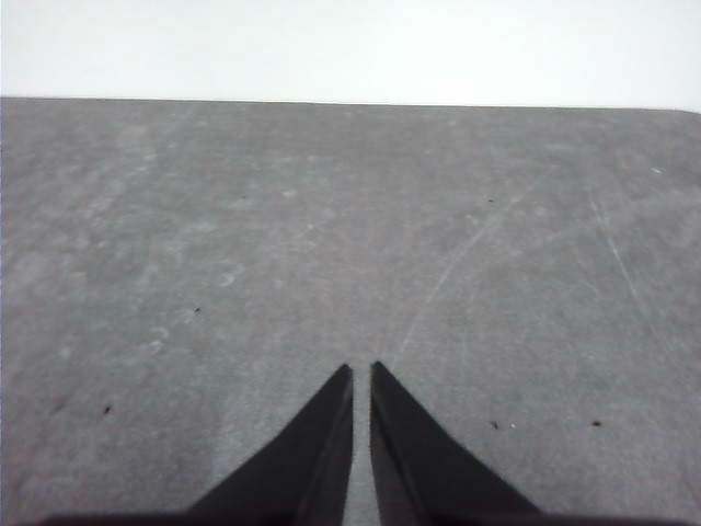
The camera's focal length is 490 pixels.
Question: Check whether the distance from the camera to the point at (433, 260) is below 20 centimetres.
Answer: no

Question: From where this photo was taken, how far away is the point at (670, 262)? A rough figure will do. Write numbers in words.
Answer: thirty-nine centimetres

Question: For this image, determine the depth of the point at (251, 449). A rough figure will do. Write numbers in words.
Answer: twenty-four centimetres

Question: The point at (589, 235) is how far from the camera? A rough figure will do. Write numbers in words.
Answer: forty-one centimetres

